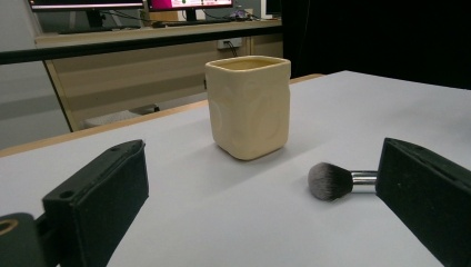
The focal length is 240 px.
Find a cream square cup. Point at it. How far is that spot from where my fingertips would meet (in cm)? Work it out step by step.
Where the fingertips would meet: pixel (256, 149), depth: about 11.4 cm
Cream square cup: pixel (248, 80), depth: about 24.5 cm
Forward = object depth - fingertip depth = 24.5 - 11.4 = 13.1 cm
Right of the fingertips: about 0.3 cm
Down from the fingertips: about -6.1 cm
Straight-line distance = sqrt(forward^2 + right^2 + down^2) = sqrt(13.1^2 + 0.3^2 + (-6.1)^2) = 14.5 cm
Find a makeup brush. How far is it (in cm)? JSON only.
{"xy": [334, 180], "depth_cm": 21.9}
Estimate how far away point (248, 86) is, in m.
0.247
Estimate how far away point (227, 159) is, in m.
0.301
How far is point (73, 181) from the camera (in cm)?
6.3
